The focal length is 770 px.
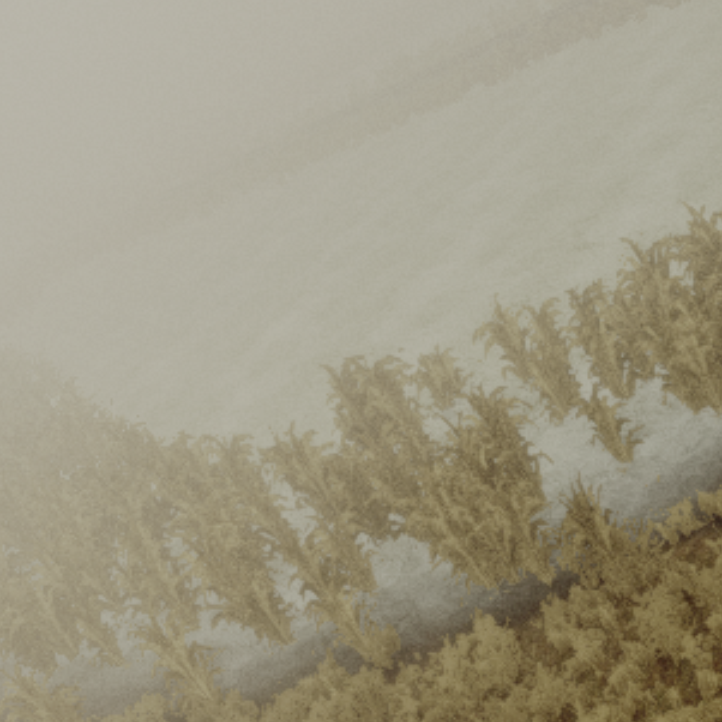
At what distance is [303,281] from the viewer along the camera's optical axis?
25.6 metres

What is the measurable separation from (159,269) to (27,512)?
892 inches

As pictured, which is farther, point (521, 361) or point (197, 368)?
point (197, 368)

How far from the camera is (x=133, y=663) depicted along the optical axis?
13.4 meters

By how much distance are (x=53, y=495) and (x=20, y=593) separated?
101 inches

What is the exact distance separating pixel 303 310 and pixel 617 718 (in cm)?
1715

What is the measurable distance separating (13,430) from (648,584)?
18278mm

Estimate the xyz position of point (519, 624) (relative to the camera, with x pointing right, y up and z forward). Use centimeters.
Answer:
(190, -298, 941)

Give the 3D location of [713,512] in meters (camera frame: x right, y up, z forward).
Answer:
(4.14, -1.72, 8.92)

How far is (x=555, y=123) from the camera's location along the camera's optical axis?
991 inches

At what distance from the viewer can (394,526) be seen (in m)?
12.5

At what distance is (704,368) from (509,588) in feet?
12.3

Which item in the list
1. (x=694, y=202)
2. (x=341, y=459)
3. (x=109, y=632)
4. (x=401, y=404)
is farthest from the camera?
(x=694, y=202)

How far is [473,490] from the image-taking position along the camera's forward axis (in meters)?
9.62

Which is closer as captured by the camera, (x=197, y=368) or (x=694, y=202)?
(x=694, y=202)

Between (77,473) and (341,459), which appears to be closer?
(341,459)

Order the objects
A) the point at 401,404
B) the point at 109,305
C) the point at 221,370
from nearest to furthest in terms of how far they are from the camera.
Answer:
the point at 401,404 → the point at 221,370 → the point at 109,305

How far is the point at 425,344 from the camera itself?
1749cm

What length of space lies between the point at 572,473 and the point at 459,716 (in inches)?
140

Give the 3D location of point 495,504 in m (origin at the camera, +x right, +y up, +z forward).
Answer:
(1.63, -1.61, 9.30)

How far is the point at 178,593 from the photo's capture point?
502 inches
